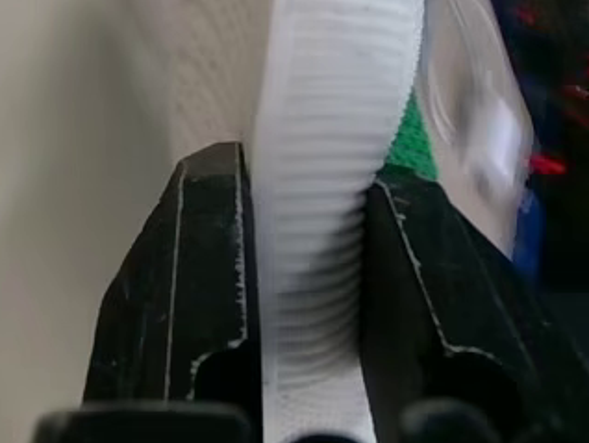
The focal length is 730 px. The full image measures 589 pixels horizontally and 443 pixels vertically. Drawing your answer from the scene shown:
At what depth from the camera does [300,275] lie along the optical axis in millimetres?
83

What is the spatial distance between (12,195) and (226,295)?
4.05 inches

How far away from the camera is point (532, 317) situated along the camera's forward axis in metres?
0.07

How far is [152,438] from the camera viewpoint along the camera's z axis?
0.06 m

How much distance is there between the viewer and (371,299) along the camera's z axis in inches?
3.26

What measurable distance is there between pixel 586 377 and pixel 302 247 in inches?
1.20

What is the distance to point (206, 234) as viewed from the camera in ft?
0.23

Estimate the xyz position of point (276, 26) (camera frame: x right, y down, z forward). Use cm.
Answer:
(-0.2, -2.1, 7.7)

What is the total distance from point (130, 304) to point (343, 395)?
0.03 metres

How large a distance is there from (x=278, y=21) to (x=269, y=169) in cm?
1.6

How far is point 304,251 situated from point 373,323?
1.1 cm

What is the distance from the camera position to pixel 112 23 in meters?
0.18

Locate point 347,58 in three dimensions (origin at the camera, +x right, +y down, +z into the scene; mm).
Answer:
(6, -18, 79)

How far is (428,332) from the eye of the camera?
0.07 m

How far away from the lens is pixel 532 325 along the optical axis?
0.225 feet

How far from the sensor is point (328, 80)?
0.08 metres

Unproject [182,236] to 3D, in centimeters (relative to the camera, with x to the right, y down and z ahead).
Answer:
(-1.1, 0.1, 7.2)

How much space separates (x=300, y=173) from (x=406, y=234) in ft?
0.04
